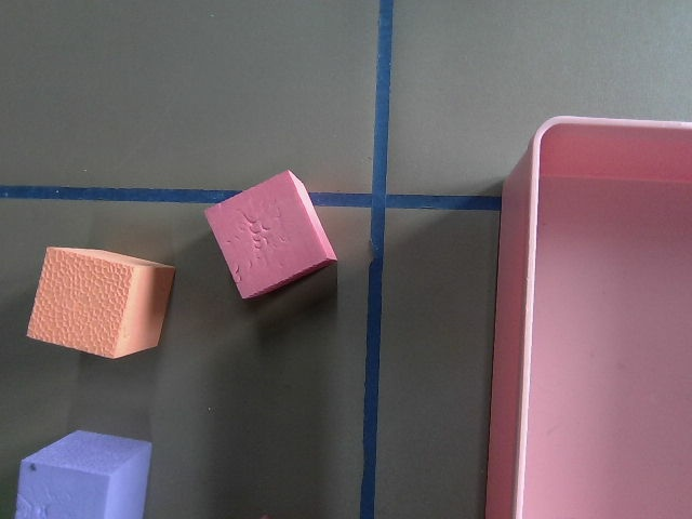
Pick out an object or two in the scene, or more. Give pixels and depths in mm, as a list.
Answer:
- red cube [271,231]: 310 mm

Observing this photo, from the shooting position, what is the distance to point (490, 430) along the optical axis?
34.8 centimetres

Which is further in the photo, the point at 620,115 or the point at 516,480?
the point at 620,115

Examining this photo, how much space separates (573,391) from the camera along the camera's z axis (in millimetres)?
346

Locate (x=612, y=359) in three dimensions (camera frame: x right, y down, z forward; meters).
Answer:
(0.183, 0.070, 0.345)

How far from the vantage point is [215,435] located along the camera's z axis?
0.368 m

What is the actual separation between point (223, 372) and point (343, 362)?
89 millimetres

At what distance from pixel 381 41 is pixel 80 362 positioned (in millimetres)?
328

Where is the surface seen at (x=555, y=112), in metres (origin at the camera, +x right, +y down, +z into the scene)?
(0.147, -0.103, 0.355)

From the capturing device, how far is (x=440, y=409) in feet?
1.168

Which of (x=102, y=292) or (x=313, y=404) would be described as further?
(x=313, y=404)

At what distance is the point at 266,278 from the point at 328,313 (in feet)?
0.231

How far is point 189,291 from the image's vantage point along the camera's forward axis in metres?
0.372

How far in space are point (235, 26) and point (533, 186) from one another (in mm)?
254

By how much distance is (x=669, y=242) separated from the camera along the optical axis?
0.344 m

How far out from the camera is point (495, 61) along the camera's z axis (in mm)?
359

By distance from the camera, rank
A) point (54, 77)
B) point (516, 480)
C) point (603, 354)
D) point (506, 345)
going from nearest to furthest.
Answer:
point (516, 480) < point (506, 345) < point (603, 354) < point (54, 77)

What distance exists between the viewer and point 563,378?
347mm
